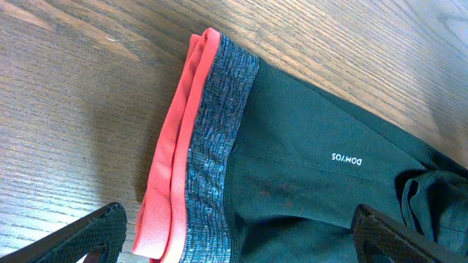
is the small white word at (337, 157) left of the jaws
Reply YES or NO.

NO

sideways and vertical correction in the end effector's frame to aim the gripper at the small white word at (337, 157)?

right: 0.107m and down: 0.062m

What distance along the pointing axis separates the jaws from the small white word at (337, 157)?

~0.142m

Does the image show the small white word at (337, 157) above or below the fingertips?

above

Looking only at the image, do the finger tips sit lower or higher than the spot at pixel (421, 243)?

higher

